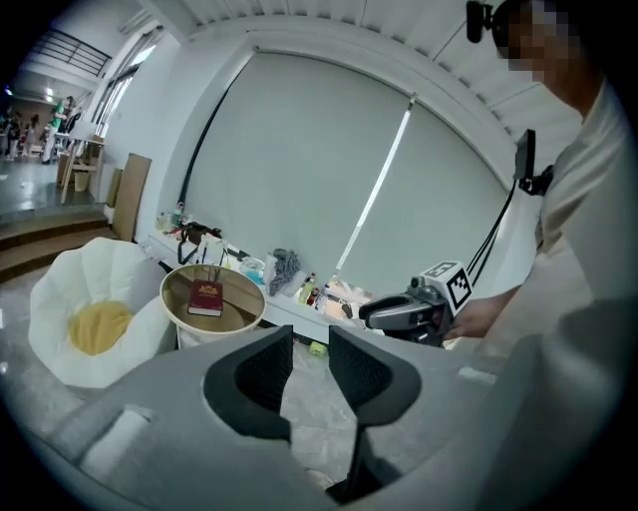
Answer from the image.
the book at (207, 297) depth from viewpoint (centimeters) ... 63.4
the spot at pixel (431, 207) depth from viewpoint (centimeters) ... 116.7
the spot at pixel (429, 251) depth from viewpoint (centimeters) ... 124.8
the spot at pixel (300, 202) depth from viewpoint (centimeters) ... 120.9
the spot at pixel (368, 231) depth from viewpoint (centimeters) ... 123.6
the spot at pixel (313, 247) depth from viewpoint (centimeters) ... 127.6
